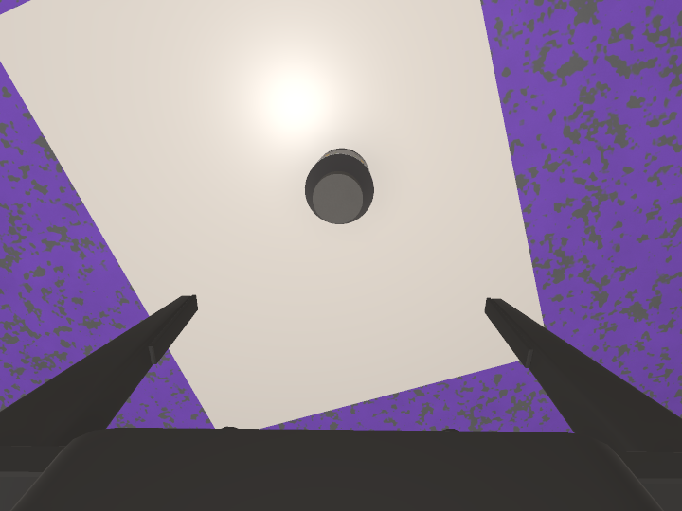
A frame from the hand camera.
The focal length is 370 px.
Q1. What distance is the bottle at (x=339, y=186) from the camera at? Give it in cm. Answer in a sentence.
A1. In this image, the depth of the bottle at (x=339, y=186) is roughly 21.9 centimetres.

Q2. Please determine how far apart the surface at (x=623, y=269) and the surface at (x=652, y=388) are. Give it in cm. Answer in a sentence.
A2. The real-world distance between the surface at (x=623, y=269) and the surface at (x=652, y=388) is approximately 14.2 centimetres.

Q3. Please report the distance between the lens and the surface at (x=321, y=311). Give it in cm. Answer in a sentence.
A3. Seen from the camera, the surface at (x=321, y=311) lies at a depth of 35.5 centimetres.

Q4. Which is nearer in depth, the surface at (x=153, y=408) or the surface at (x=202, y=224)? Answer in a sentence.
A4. Comparing the surface at (x=153, y=408) with the surface at (x=202, y=224), the nearer to the camera is the surface at (x=202, y=224).

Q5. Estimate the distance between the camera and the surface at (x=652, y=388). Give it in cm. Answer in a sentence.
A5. The distance from the camera to the surface at (x=652, y=388) is 37.4 centimetres.

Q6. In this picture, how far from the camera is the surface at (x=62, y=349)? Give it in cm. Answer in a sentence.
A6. Looking through the camera, the surface at (x=62, y=349) is about 37.8 centimetres away.

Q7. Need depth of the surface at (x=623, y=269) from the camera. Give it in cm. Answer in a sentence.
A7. Along the camera's viewing axis, the surface at (x=623, y=269) is 33.2 centimetres out.

